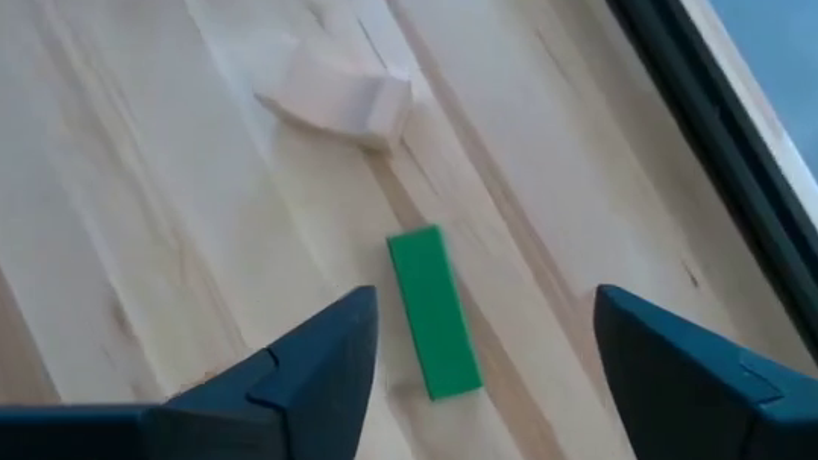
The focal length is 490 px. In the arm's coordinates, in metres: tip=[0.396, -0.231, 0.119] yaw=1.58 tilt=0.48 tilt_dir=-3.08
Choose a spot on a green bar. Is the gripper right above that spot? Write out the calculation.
Green bar: at (434, 311)
Where the gripper would land: (473, 294)
Offset right in the picture: about -0.018 m
Offset up in the picture: about -0.008 m
Picture right, in the arm's axes = (cos(yaw), sin(yaw)) = (cos(1.58), sin(1.58)) = (-0.009, 1.000)
Picture up, in the arm's axes = (-sin(yaw), cos(yaw)) = (-1.000, -0.009)
Move = offset right * picture right + offset up * picture up = -0.018 * (-0.009, 1.000) + (-0.008) * (-1.000, -0.009) = (0.008, -0.018) m
Target = tip + move = (0.396, -0.231) + (0.008, -0.018) = (0.404, -0.249) m
Distance to move = sqrt(0.008^2 + (-0.018)^2) = 0.01970 m
Lined up (within 0.02 m)? 0.01970 < 0.02, so yes
